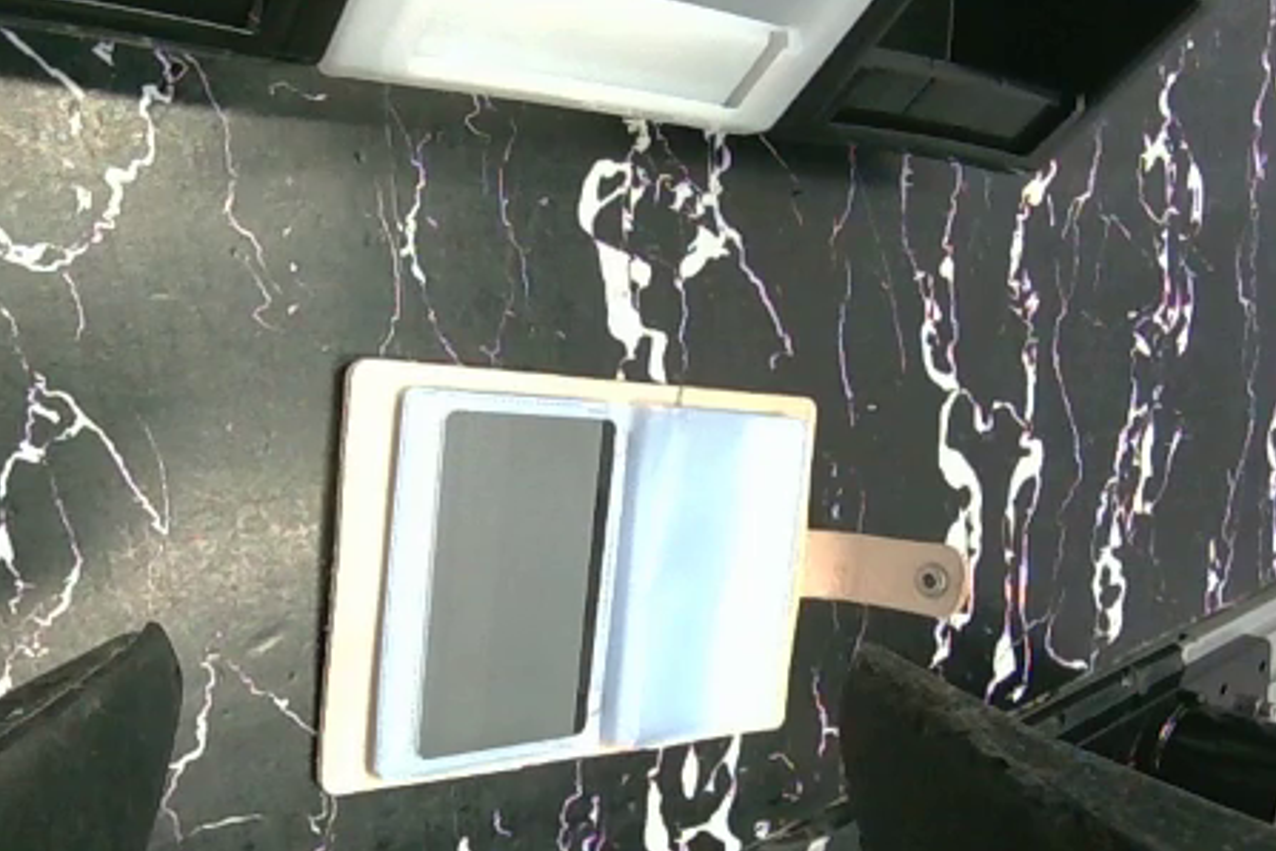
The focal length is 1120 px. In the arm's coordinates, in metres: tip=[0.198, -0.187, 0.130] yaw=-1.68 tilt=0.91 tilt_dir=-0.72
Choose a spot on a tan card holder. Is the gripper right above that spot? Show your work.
Tan card holder: pixel (361, 575)
Spot straight below the gripper: (195, 532)
Gap right in the picture ≈ 0.037 m
Gap up in the picture ≈ -0.013 m
Picture right, in the arm's axes = (cos(yaw), sin(yaw)) = (cos(-1.68), sin(-1.68)) = (-0.109, -0.994)
Picture up, in the arm's axes = (-sin(yaw), cos(yaw)) = (0.994, -0.109)
Move = gap right × picture right + gap up × picture up = 0.037 × (-0.109, -0.994) + (-0.013) × (0.994, -0.109) = (-0.017, -0.035) m
Goal = tip + move = (0.198, -0.187) + (-0.017, -0.035) = (0.181, -0.222) m
Distance to move = √((-0.017)² + (-0.035)²) = 0.039 m
Lined up (within 0.02 m)? 0.039 ≥ 0.02, so no
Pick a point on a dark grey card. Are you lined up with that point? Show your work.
Dark grey card: pixel (509, 583)
Spot straight below the gripper: (195, 532)
Gap right in the picture ≈ 0.076 m
Gap up in the picture ≈ -0.020 m
Picture right, in the arm's axes = (cos(yaw), sin(yaw)) = (cos(-1.68), sin(-1.68)) = (-0.109, -0.994)
Picture up, in the arm's axes = (-sin(yaw), cos(yaw)) = (0.994, -0.109)
Move = gap right × picture right + gap up × picture up = 0.076 × (-0.109, -0.994) + (-0.020) × (0.994, -0.109) = (-0.028, -0.073) m
Goal = tip + move = (0.198, -0.187) + (-0.028, -0.073) = (0.170, -0.260) m
Distance to move = √((-0.028)² + (-0.073)²) = 0.078 m
Lined up (within 0.02 m)? 0.078 ≥ 0.02, so no
